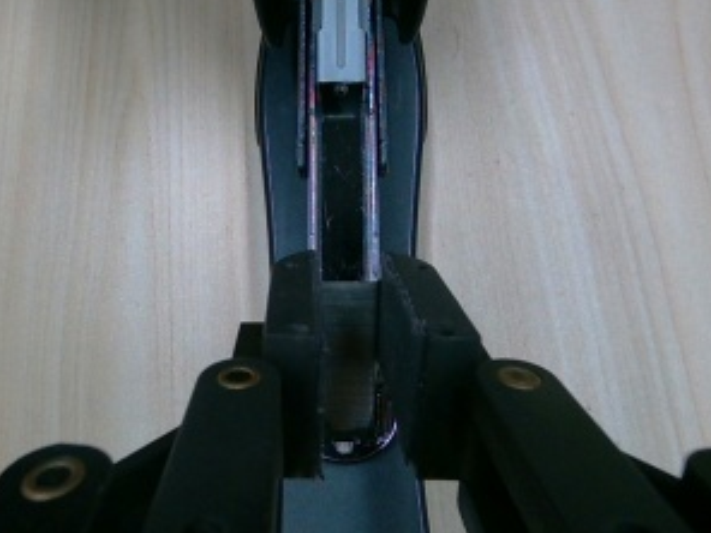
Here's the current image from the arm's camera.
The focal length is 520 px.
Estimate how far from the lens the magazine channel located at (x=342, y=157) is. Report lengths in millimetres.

Somewhere near 115 millimetres.

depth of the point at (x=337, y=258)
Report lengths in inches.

Roughly 4.5 inches.

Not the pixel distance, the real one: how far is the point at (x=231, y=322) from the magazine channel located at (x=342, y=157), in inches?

Just about 2.7 inches.

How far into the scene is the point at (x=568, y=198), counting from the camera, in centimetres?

It's about 17.0 centimetres away.

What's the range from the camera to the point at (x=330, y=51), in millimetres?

Maybe 131 millimetres.

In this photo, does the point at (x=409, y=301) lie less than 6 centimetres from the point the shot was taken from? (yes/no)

No

